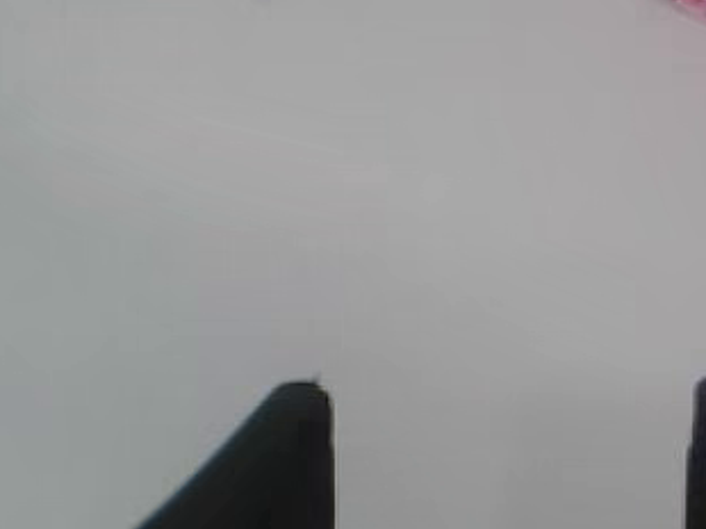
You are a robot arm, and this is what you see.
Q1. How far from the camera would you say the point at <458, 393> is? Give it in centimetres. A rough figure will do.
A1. 41 centimetres from the camera.

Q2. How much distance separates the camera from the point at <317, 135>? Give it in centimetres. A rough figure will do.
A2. Its depth is about 40 centimetres.

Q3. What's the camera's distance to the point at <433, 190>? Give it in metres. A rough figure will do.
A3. 0.40 metres or so.

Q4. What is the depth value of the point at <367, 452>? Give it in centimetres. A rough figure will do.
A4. Estimated at 41 centimetres.

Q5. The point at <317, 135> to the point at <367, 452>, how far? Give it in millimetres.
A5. Straight line: 114 millimetres.

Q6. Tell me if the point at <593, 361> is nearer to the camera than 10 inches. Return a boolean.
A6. False

